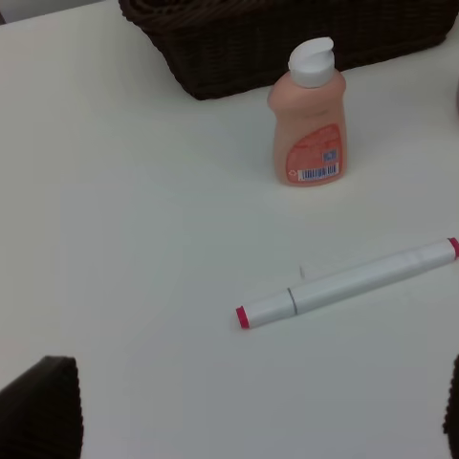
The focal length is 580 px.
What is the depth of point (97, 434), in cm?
35.2
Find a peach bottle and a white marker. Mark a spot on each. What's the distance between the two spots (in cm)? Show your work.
Peach bottle: at (308, 124), depth ≈ 39.5 cm
White marker: at (350, 283), depth ≈ 38.4 cm
Gap in the image plane ≈ 11.0 cm
Depth gap = 39.5 - 38.4 = 1.1 cm
Total distance = √(gap in the image plane² + depth gap²) = √(11.0² + 1.1²) = 11.1 cm
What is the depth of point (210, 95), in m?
0.504
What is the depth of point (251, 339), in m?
0.378
